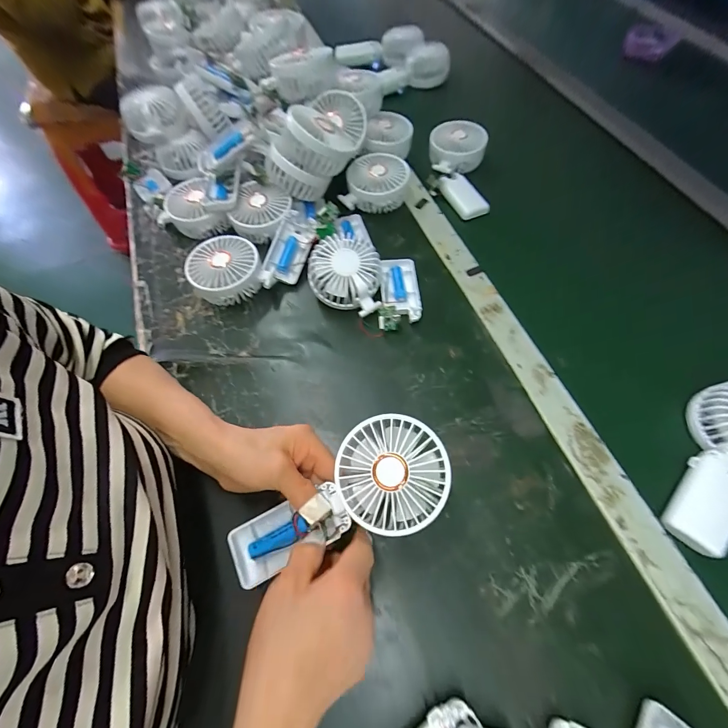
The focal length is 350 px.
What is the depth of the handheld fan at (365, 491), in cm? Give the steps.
Endpoints: (227, 536), (450, 460)
True span: about 18.6 cm
Span in pixels = sqrt((450 - 227)^2 + (536 - 460)^2) = 236 px
Depth = focal length * true span / span in pixels = 350 * 18.6 / 236 = 27.6 cm
